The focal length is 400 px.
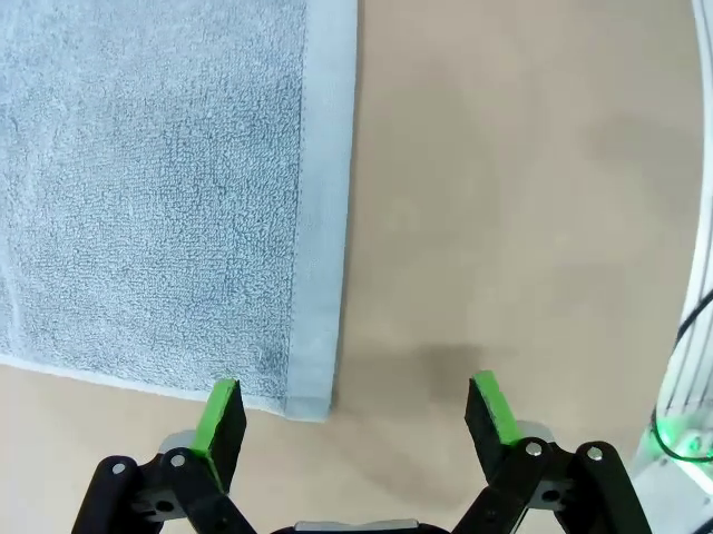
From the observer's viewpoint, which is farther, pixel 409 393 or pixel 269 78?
pixel 409 393

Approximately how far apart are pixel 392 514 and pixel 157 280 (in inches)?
6.20

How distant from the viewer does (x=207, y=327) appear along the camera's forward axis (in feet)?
0.510

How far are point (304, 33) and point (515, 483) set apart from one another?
155mm

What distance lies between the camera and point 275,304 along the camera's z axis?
0.499 ft

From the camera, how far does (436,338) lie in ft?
0.504

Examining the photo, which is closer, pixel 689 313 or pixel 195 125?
pixel 195 125

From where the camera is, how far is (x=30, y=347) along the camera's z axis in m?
0.164

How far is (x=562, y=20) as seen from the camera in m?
0.120

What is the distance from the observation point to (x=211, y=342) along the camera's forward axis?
157mm

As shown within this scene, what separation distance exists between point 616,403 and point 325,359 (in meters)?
0.141

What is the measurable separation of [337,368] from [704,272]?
0.363m

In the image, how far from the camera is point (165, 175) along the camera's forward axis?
141 mm

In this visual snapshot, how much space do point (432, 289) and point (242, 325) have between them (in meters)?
0.075

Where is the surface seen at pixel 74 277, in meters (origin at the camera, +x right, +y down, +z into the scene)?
(-0.127, 0.002, 0.153)

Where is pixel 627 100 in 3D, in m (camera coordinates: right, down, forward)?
(0.111, -0.070, 0.126)

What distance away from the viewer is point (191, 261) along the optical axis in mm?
149

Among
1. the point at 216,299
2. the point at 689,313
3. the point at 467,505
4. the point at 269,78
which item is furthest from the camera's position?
the point at 689,313

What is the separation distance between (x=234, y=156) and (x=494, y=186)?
0.095 meters

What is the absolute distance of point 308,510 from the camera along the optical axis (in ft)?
0.591

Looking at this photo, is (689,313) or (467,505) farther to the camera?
(689,313)

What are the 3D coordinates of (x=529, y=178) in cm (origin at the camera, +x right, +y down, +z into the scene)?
(6.5, -3.5, 13.7)

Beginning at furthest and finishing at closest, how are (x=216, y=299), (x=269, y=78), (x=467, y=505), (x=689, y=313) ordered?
1. (x=689, y=313)
2. (x=467, y=505)
3. (x=216, y=299)
4. (x=269, y=78)
